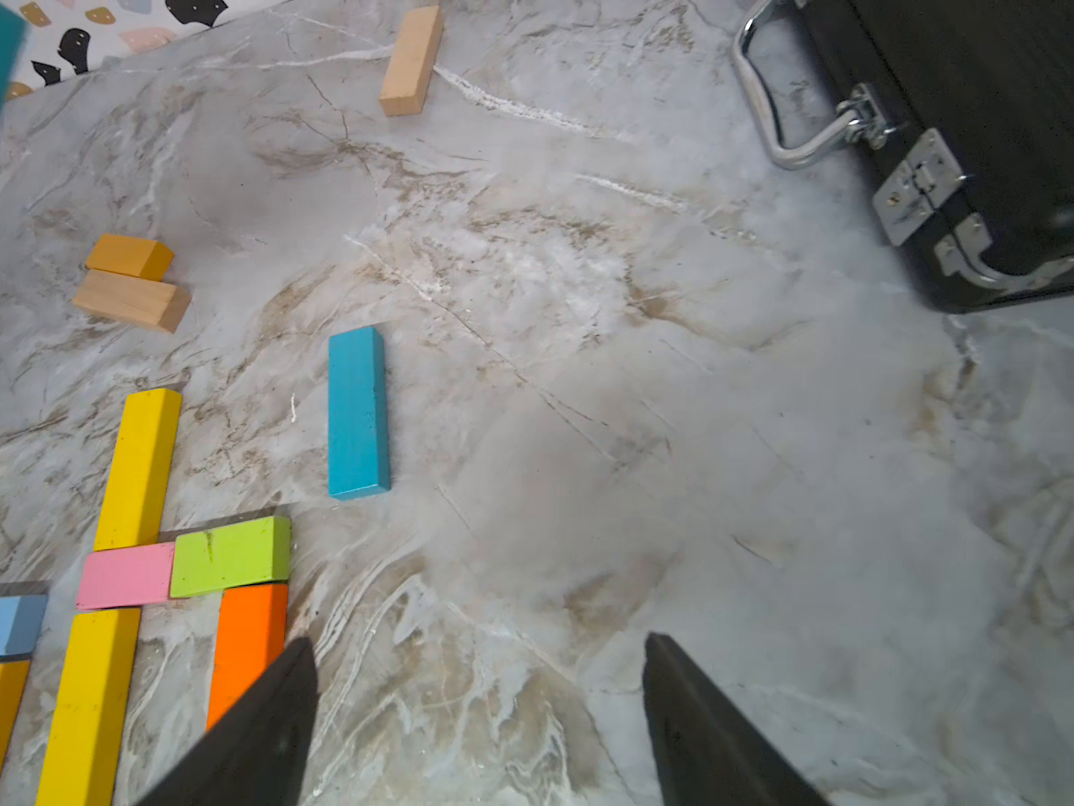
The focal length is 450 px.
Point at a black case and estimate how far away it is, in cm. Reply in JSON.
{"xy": [1001, 139], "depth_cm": 16.9}
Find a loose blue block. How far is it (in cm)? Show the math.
Pixel: (356, 411)
Endpoints: (356, 329), (359, 497)
Apparent span = sqrt((359 - 356)**2 + (497 - 329)**2) = 168 px
Real span ~ 9.1 cm
Distance = focal length * real span / apparent span = 450 * 9.1 / 168 = 24.4 cm
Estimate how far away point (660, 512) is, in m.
0.209
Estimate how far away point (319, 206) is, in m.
0.325
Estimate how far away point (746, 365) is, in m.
0.222
